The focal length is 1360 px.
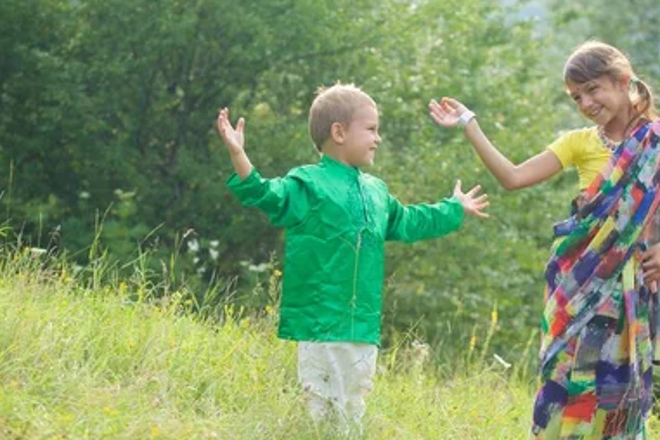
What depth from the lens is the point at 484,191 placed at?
14.3 metres

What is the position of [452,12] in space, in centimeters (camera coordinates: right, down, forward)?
(146, -246, 1614)

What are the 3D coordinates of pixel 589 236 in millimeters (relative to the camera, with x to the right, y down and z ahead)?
(954, 60, 4976)

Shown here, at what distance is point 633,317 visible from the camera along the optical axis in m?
4.92

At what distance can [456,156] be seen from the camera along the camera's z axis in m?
13.7

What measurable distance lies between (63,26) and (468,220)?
170 inches

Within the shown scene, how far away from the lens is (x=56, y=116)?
12331 millimetres

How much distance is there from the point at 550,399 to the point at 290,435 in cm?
103

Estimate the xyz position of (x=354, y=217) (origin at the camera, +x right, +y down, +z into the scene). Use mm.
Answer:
(86, -9, 4828)

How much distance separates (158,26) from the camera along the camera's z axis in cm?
1264

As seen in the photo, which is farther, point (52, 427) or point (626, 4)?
point (626, 4)

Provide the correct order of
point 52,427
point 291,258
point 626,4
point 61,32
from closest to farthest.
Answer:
1. point 52,427
2. point 291,258
3. point 61,32
4. point 626,4

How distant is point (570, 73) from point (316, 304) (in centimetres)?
126

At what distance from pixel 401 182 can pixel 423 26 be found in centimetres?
310

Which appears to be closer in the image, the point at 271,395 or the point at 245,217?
the point at 271,395

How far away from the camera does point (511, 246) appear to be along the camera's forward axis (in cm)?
1393

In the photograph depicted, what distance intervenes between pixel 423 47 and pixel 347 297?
10.7 meters

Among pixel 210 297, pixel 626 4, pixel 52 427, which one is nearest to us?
pixel 52 427

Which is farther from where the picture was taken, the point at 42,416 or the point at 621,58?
the point at 621,58

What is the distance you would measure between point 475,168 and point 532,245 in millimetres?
1758

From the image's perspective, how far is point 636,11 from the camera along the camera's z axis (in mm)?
28527

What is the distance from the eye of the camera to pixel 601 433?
194 inches

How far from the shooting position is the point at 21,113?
1264 centimetres
